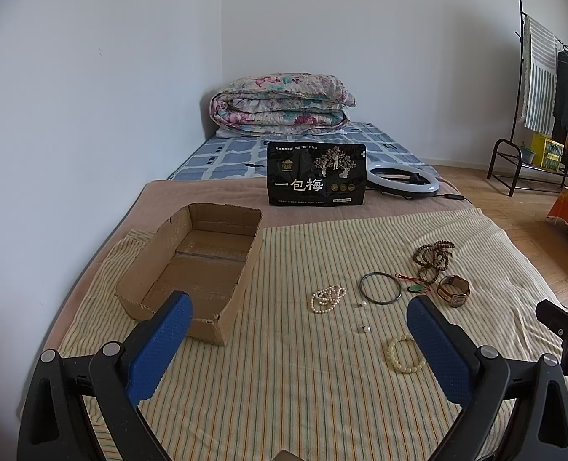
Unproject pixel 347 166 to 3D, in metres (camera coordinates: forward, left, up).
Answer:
(0.589, -0.149, 0.152)

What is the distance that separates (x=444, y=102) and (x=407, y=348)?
2003 millimetres

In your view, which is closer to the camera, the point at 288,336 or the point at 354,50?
the point at 288,336

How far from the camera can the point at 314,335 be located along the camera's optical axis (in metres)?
0.327

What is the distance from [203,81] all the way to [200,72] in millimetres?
62

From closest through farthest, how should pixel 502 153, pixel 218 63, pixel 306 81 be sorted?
1. pixel 306 81
2. pixel 218 63
3. pixel 502 153

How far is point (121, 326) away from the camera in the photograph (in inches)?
12.81

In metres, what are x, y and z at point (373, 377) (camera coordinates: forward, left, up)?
(0.267, -0.107, -0.181)

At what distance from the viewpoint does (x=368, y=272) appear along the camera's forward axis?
0.423 m

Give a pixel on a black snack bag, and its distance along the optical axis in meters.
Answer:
(316, 175), 0.596 meters

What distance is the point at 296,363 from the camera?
0.965ft

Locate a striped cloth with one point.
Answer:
[296, 377]

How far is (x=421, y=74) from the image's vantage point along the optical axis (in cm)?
144.5

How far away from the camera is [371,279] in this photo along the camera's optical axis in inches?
16.12

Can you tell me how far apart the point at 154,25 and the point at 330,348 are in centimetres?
100.3

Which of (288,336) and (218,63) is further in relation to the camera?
(218,63)

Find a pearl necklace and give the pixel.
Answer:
[328,299]

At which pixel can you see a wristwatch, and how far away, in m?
[454, 291], 0.366 m

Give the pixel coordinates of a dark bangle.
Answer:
(381, 287)

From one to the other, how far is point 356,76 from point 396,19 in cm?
56.2

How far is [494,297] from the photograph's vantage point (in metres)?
0.336

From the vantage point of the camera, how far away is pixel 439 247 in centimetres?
44.6

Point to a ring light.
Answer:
[403,181]
